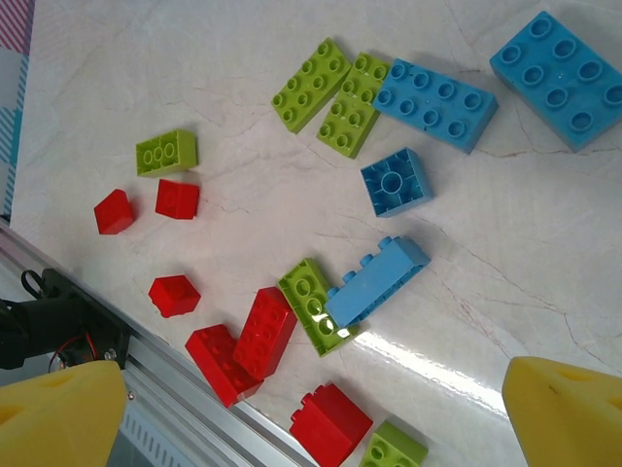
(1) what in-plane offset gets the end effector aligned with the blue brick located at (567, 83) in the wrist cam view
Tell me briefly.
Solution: The offset is 12.3 cm to the right and 5.8 cm up.
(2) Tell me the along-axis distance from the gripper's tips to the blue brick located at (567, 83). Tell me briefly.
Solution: 12.8 cm in the pointing direction.
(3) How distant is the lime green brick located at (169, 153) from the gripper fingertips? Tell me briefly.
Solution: Distance is 30.6 cm.
